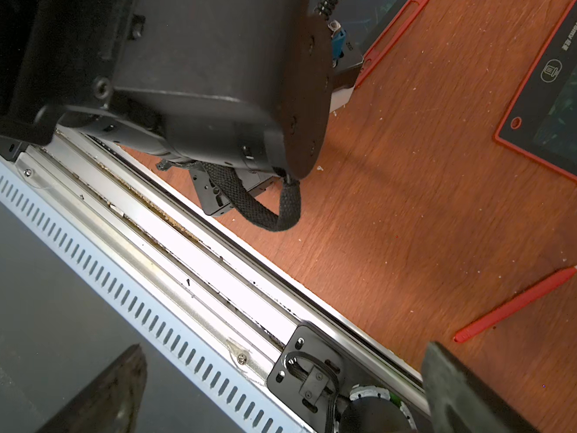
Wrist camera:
Q1. Which is closest to the camera between the surface at (435, 412) and the surface at (456, 217)?
A1. The surface at (435, 412).

Q2. is the surface at (542, 417) closer than 600 mm to the camera
A2. Yes.

Q3. Estimate how far from the lens the surface at (90, 356) is.
A3. About 335 mm.

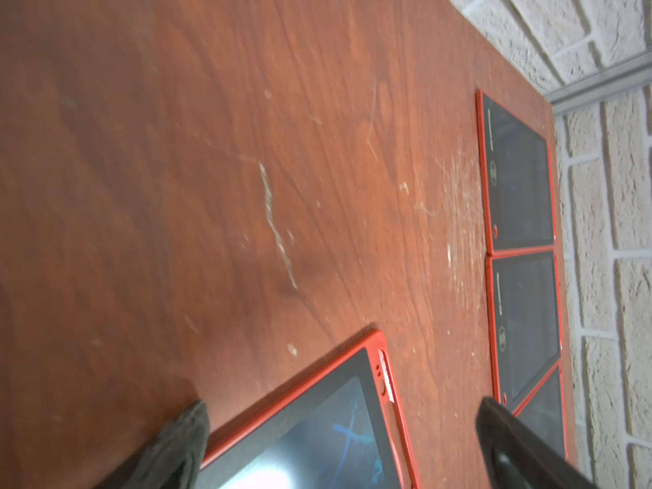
Q4. Which is closest to the camera between the surface at (216, 351) and the surface at (386, 118)?
A4. The surface at (216, 351).

Q5. is the surface at (323, 63) closer than 60 mm to the camera
A5. No.

Q6. Estimate how far from the lens the surface at (89, 205) is.
A6. About 84 mm.

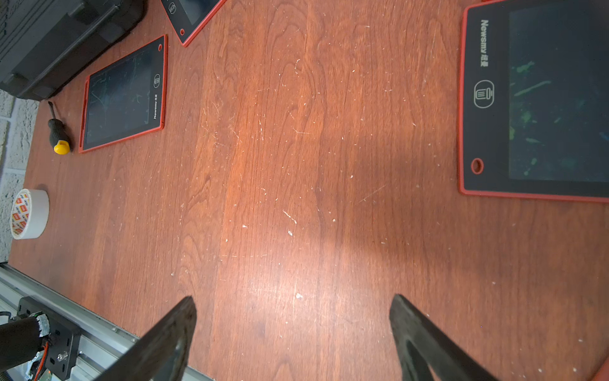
Q7. is the surface at (349, 235) closer than 400 mm to the camera
A7. Yes.

Q8. Estimate how far from the lens the surface at (299, 242) is.
A8. About 209 mm.

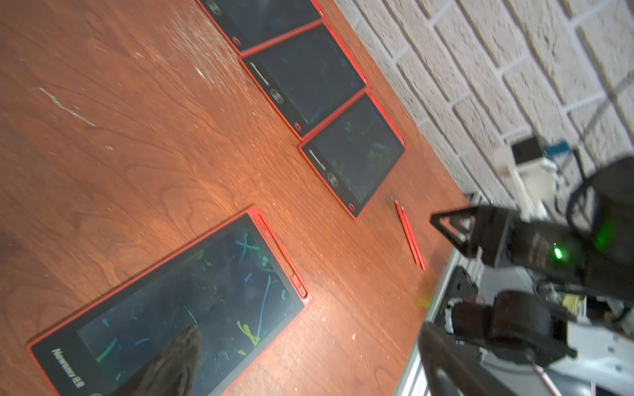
Q9. is the surface at (554, 17) closer than 180 mm to the camera
A9. No.

Q10. Estimate how far from the lens the surface at (293, 126) is.
A10. About 341 mm.

